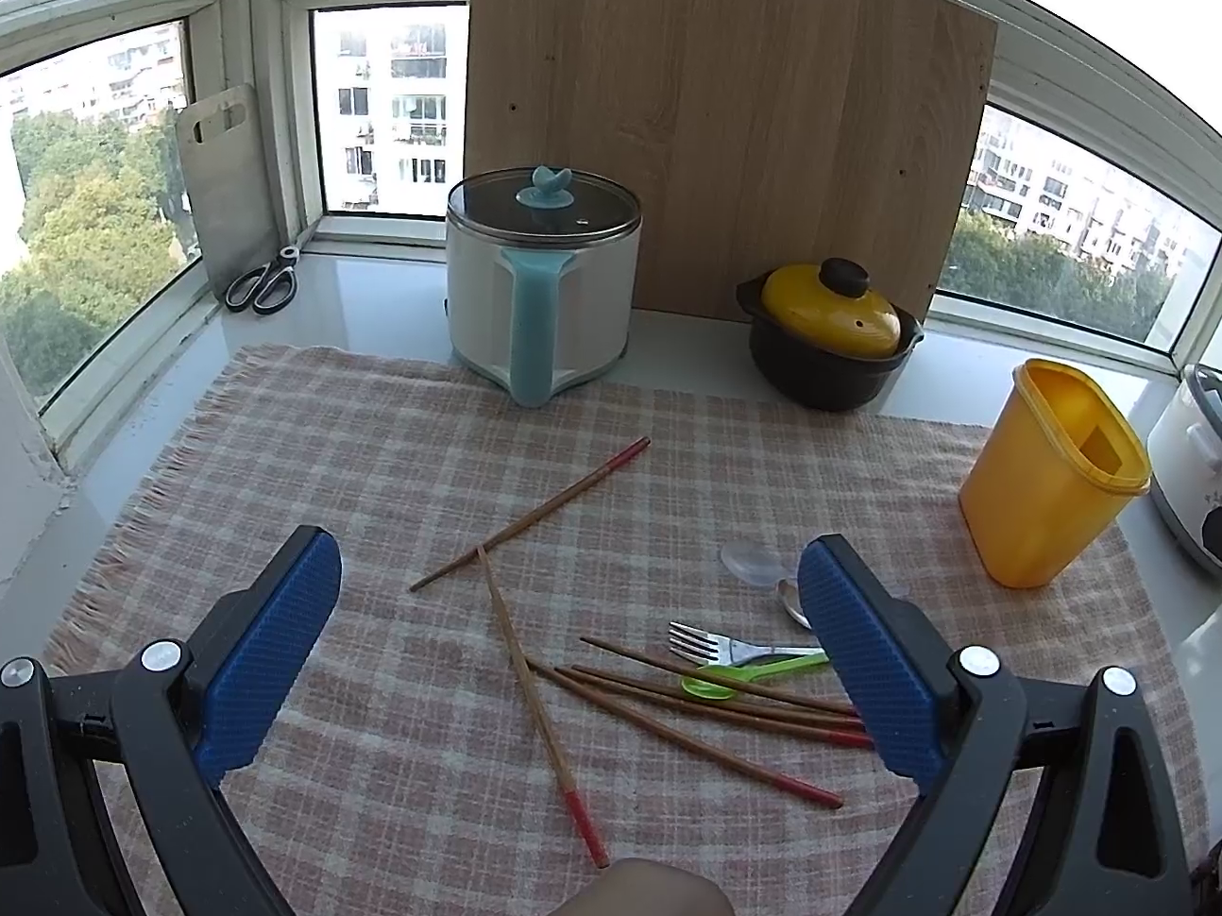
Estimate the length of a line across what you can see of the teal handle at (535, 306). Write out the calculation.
Actual span ≈ 12.2 cm
Edges: (530, 407), (538, 250)
Apparent span = √((538 − 530)² + (407 − 250)²) = 157 px
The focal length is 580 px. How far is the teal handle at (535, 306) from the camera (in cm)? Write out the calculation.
Distance = focal length × actual span / apparent span = 580 × 12.2 / 157 = 45.1 cm
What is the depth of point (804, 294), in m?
0.50
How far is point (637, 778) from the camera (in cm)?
26.0
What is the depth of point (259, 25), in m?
0.52
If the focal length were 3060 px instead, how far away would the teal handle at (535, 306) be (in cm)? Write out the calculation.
Distance = focal length × actual span / apparent span = 3060 × 12.2 / 157 = 237.8 cm
